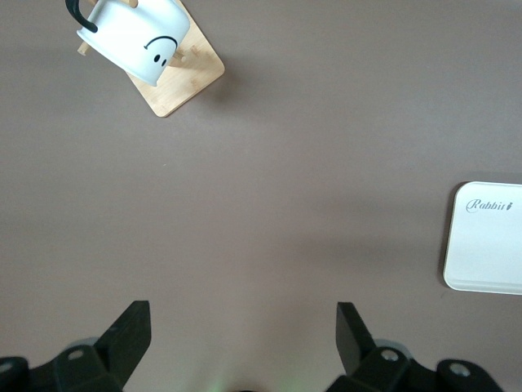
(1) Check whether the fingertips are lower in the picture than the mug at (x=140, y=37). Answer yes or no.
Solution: Yes
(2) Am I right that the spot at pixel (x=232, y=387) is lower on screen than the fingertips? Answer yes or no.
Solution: Yes
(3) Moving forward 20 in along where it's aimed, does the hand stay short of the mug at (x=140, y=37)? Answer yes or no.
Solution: No
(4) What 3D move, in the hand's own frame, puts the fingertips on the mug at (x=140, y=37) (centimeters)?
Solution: 12.0 cm left, then 21.8 cm up, then 18.7 cm forward
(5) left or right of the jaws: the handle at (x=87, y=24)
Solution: Left
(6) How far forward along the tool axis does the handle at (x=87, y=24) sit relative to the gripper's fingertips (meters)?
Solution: ~0.168 m
